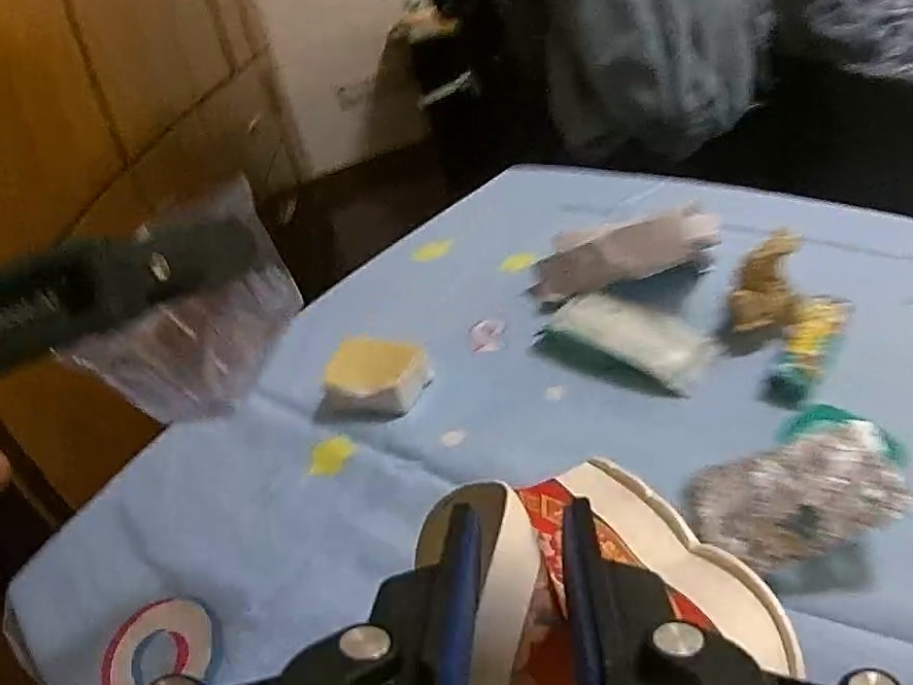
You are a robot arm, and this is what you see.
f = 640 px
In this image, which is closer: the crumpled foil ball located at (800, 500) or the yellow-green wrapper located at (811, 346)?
The crumpled foil ball.
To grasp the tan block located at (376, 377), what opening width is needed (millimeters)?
About 57 mm.
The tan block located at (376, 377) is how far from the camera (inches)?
About 12.7 in.
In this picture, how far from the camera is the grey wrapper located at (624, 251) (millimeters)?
About 339 mm.
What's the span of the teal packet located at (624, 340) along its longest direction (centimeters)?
About 8.5 cm.
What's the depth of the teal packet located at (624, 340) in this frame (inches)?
About 12.5 in.
